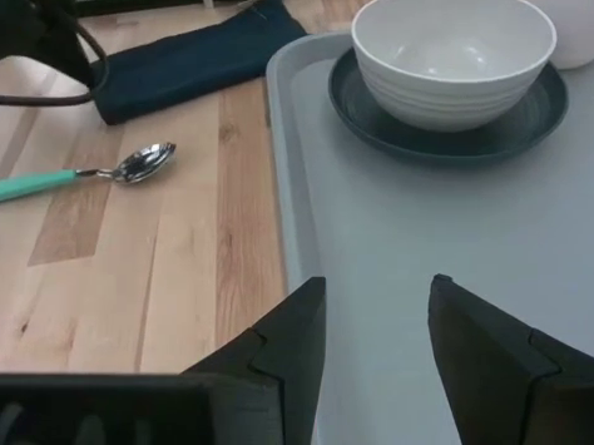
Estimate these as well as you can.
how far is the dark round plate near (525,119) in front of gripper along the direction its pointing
25.3 cm
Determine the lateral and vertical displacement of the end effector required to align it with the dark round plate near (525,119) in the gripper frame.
right by 14.6 cm, then up by 1.6 cm
